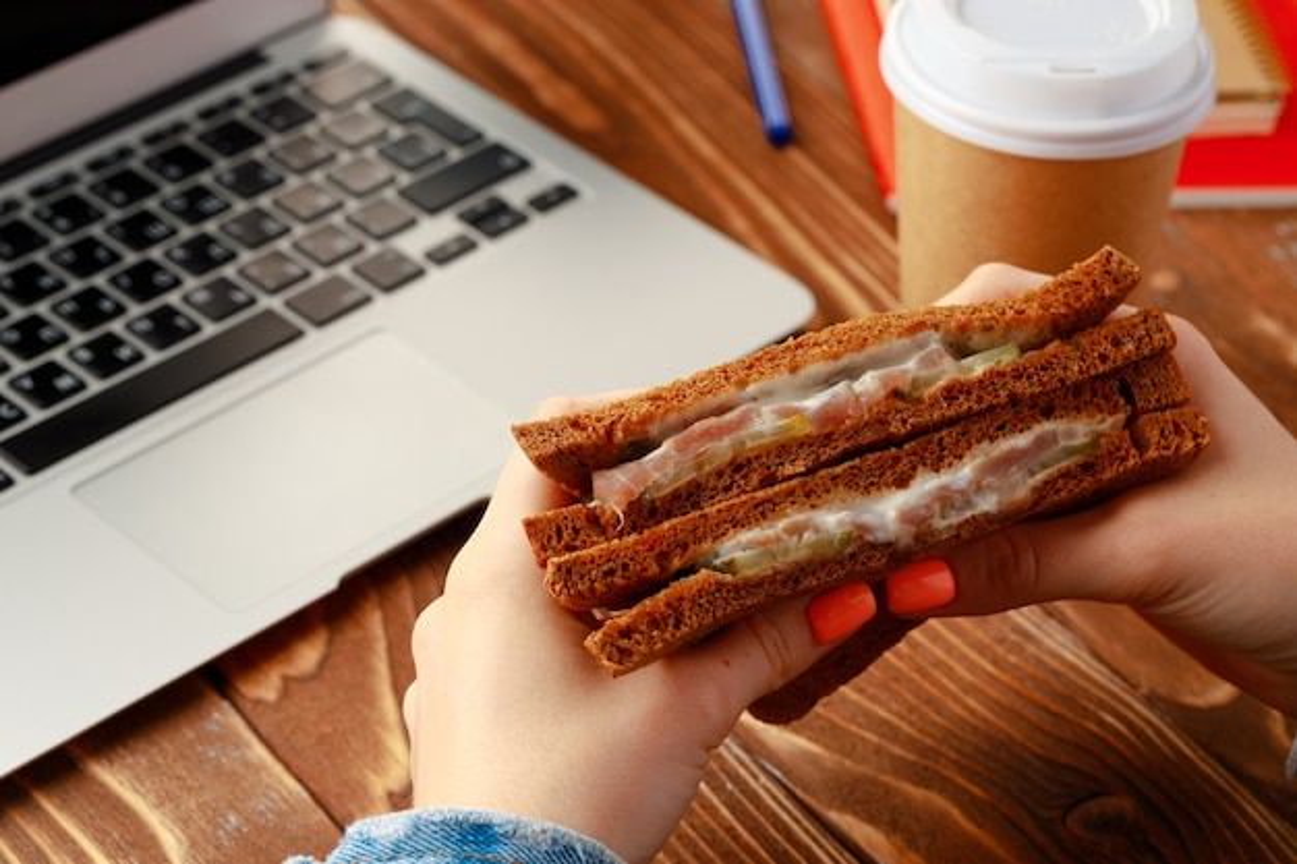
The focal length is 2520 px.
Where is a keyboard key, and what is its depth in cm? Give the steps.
Position in the image: (465, 179)
Endpoints: (409, 199), (521, 156)
Apparent span = sqrt((521 - 409)^2 + (199 - 156)^2) = 120 px
Real span: about 3.2 cm
Distance from the camera = focal length * real span / apparent span = 2520 * 3.2 / 120 = 67.2 cm
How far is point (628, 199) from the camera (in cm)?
68.1
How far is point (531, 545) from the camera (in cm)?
48.1
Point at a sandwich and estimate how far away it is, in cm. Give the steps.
Position in the image: (852, 461)
Endpoints: (548, 566), (1169, 355)
Apparent span = sqrt((1169 - 548)^2 + (566 - 355)^2) = 656 px
Real span: about 12.7 cm
Distance from the camera = focal length * real span / apparent span = 2520 * 12.7 / 656 = 48.8 cm
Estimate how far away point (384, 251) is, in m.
0.658
